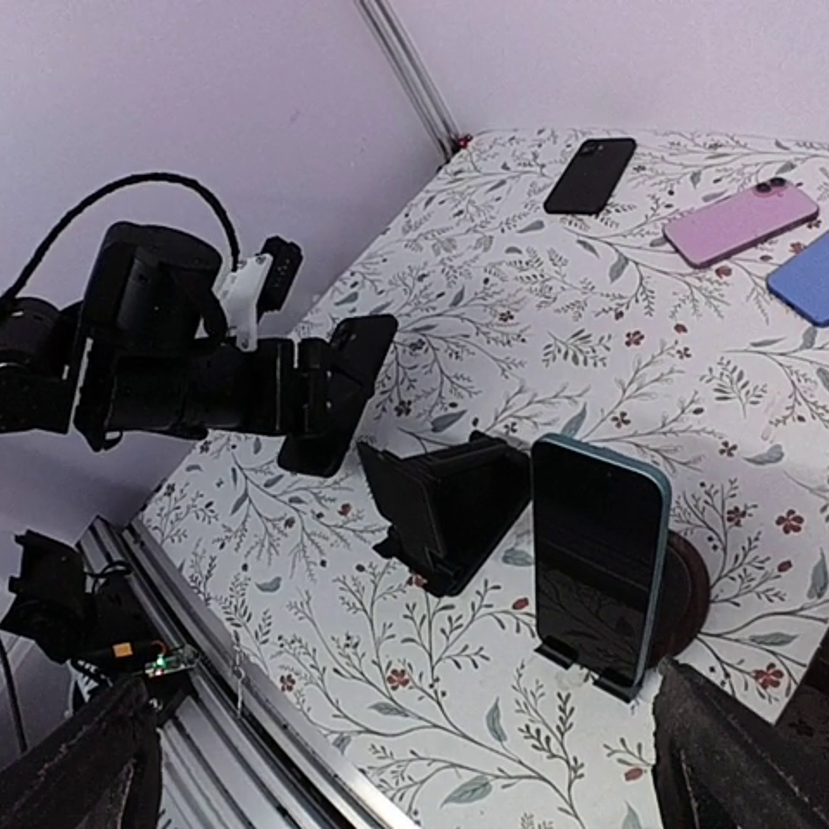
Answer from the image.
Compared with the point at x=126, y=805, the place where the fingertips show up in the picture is higher.
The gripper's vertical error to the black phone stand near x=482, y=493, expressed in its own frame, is 136 mm down.
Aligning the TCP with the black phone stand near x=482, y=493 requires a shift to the right.
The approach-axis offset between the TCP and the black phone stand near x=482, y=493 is 278 mm.
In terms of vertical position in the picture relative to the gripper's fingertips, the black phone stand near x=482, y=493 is further up.
